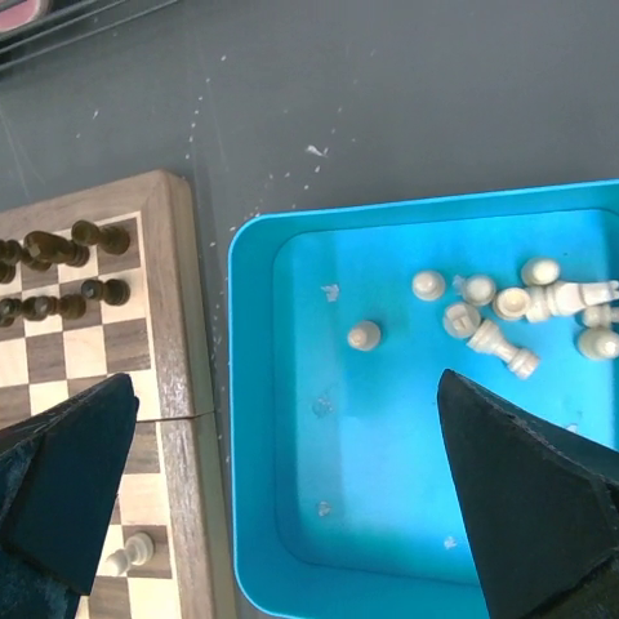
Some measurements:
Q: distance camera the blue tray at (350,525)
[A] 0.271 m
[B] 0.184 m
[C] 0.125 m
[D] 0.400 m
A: A
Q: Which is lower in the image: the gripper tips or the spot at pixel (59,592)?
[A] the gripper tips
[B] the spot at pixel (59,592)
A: B
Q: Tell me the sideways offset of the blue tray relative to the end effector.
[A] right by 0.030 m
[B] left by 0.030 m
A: A
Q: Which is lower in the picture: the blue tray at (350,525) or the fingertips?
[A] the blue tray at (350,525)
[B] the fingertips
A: A
